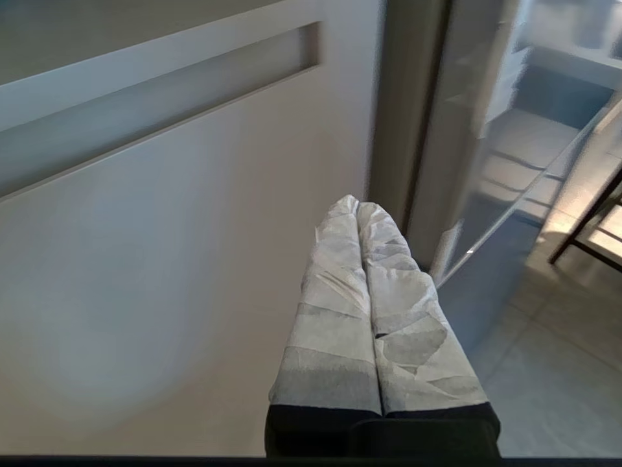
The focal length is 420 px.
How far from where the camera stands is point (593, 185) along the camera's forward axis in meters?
1.801

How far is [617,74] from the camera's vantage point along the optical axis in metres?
0.691

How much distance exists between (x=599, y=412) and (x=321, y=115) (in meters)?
1.289

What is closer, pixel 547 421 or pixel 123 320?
pixel 123 320

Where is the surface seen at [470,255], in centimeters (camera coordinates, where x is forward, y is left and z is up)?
(54.8, -20.6, -2.8)

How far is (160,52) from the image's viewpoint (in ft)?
0.705

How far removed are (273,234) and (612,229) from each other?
172.7cm

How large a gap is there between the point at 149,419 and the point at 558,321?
53.69 inches

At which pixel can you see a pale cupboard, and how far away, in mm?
(100, 272), 254 mm

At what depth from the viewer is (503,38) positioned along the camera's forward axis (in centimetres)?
29.9

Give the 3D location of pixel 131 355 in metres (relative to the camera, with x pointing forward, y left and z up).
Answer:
(0.310, 0.132, -0.090)

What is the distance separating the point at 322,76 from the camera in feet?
0.992

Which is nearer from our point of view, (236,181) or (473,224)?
(236,181)

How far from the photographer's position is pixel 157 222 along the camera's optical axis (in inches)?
10.47

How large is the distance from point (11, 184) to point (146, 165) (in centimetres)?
6.4

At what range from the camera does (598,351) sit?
4.170 feet

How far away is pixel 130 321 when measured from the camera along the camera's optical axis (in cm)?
29.1

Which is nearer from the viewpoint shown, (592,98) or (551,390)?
(592,98)
